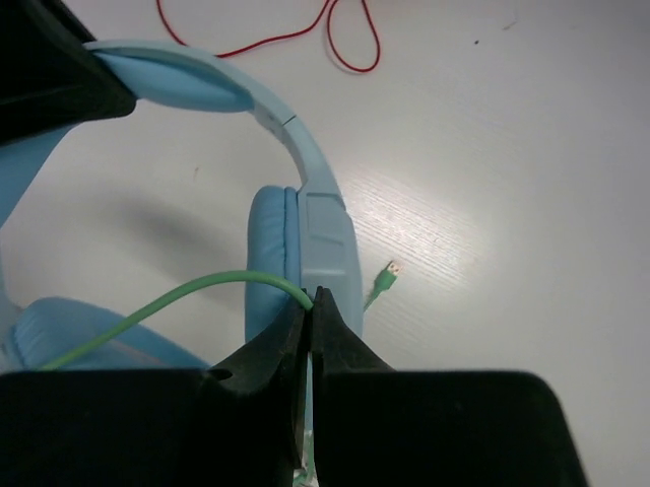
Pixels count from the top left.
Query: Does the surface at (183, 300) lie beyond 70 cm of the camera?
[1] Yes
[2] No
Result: [2] No
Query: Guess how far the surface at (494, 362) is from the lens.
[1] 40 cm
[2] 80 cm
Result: [1] 40 cm
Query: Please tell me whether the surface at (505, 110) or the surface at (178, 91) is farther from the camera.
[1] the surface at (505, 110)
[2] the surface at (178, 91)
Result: [1] the surface at (505, 110)
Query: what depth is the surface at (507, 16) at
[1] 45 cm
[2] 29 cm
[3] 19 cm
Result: [1] 45 cm
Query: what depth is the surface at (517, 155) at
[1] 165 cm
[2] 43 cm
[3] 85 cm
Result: [2] 43 cm
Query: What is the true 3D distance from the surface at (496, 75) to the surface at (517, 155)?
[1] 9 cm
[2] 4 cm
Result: [1] 9 cm
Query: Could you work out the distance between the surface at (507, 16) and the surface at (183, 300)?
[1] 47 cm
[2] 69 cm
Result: [1] 47 cm
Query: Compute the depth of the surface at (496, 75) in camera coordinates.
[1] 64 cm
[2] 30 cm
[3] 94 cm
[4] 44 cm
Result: [4] 44 cm
